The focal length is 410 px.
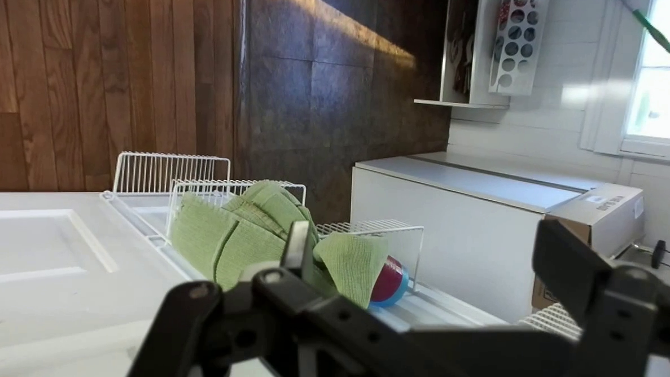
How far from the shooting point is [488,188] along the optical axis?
1.277m

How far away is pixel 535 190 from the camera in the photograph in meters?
1.255

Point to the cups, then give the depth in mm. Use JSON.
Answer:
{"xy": [390, 279], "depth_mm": 620}

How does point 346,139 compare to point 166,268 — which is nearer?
point 166,268

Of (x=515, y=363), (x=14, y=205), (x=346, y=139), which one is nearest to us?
(x=515, y=363)

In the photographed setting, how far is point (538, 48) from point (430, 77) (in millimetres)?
443

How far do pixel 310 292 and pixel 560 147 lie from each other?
174.4cm

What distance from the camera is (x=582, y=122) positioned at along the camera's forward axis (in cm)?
152.5

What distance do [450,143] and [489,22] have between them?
608 millimetres

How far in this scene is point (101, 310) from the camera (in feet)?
1.760

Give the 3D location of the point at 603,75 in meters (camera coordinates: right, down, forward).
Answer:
(0.962, -0.404, 1.456)

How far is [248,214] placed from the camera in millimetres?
458

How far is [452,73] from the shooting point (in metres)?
1.670

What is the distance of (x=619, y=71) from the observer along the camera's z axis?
1.418 metres

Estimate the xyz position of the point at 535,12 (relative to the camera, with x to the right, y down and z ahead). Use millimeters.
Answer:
(738, -650, 1502)

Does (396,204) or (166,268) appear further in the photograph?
(396,204)

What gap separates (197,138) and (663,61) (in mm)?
1508

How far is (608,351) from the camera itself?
7.8 cm
